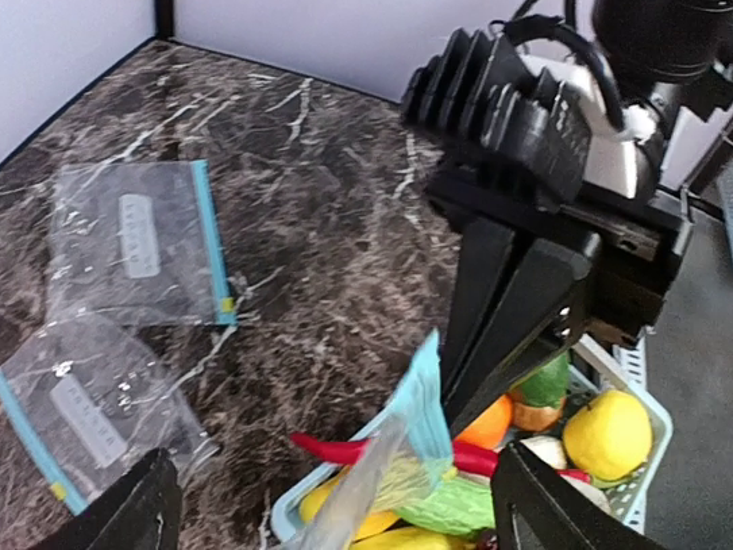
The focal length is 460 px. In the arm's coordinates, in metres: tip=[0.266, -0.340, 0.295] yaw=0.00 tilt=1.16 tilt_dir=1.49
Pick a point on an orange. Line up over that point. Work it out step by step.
Orange: pixel (487, 429)
Spot straight below the gripper: (283, 534)
Error right in the picture ≈ 0.155 m
Error up in the picture ≈ 0.077 m
Picture right, in the arm's axes = (cos(yaw), sin(yaw)) = (cos(0.00), sin(0.00)) = (1.000, 0.000)
Picture up, in the arm's axes = (-sin(yaw), cos(yaw)) = (0.000, 1.000)
Move = error right * picture right + error up * picture up = 0.155 * (1.000, 0.000) + 0.077 * (0.000, 1.000) = (0.155, 0.077) m
Target = tip + move = (0.266, -0.340) + (0.155, 0.077) = (0.421, -0.263) m
Length of the move = sqrt(0.155^2 + 0.077^2) = 0.173 m
Lined up before moving (within 0.02 m)? 0.173 >= 0.02, so no
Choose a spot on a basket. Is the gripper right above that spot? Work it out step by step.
Basket: pixel (625, 496)
Spot straight below the gripper: (283, 534)
Error right in the picture ≈ 0.269 m
Error up in the picture ≈ 0.001 m
Picture right, in the arm's axes = (cos(yaw), sin(yaw)) = (cos(0.00), sin(0.00)) = (1.000, 0.000)
Picture up, in the arm's axes = (-sin(yaw), cos(yaw)) = (0.000, 1.000)
Move = error right * picture right + error up * picture up = 0.269 * (1.000, 0.000) + 0.001 * (0.000, 1.000) = (0.269, 0.001) m
Target = tip + move = (0.266, -0.340) + (0.269, 0.001) = (0.535, -0.339) m
Length of the move = sqrt(0.269^2 + 0.001^2) = 0.269 m
Lined up (within 0.02 m)? 0.269 >= 0.02, so no
